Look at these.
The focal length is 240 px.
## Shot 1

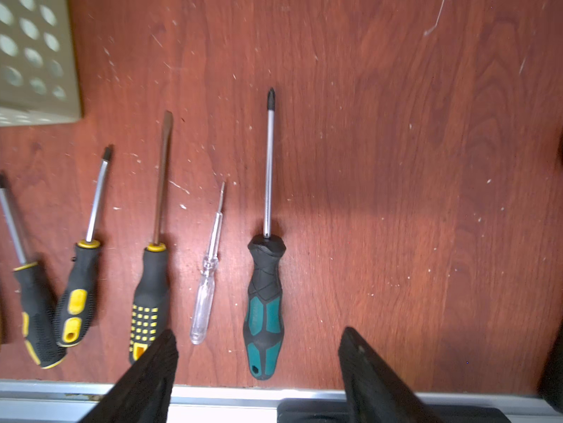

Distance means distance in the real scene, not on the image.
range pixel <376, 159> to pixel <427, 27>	0.091 m
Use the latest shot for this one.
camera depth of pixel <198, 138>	0.178 m
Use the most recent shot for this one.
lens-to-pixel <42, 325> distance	0.182 m
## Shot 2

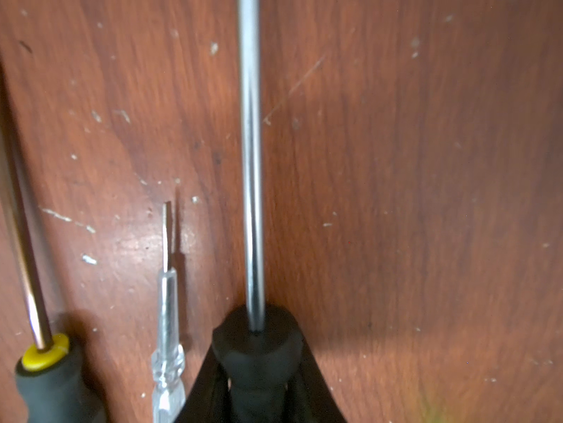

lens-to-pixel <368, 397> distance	0.109 m
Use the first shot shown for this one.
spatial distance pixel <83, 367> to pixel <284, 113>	0.278 m
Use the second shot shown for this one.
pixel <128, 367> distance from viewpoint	0.094 m
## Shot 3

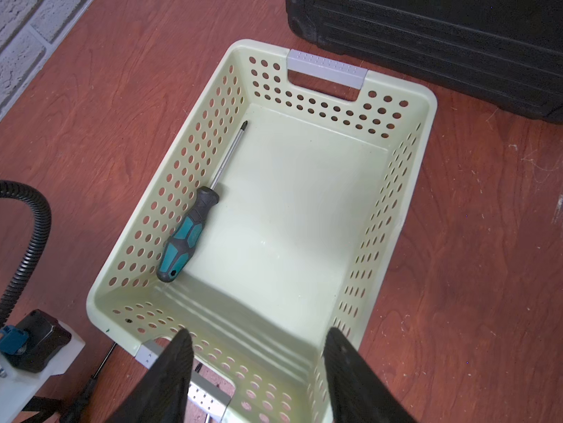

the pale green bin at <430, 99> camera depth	0.217 m
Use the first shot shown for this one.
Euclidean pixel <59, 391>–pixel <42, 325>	0.077 m
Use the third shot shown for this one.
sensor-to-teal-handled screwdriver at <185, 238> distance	0.250 m
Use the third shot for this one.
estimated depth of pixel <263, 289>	0.259 m
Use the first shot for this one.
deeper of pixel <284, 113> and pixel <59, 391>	Pixel <59, 391>
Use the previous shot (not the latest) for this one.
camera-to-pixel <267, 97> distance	0.066 m
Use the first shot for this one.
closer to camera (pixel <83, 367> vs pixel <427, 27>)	Pixel <427, 27>
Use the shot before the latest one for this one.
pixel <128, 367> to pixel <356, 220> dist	0.107 m
